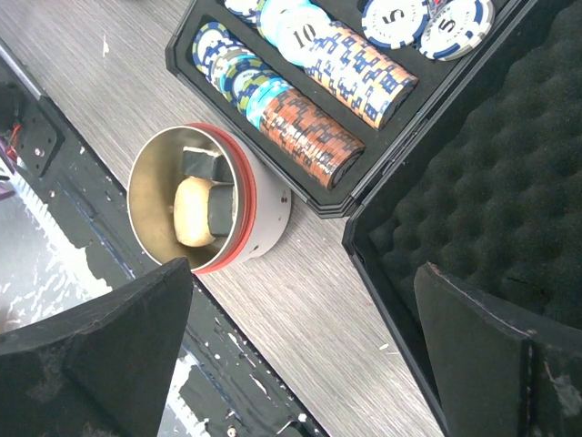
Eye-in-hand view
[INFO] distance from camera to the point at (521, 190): 19.2 cm
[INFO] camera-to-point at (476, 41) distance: 21.3 cm
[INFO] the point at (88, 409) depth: 8.1 cm
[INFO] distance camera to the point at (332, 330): 33.2 cm
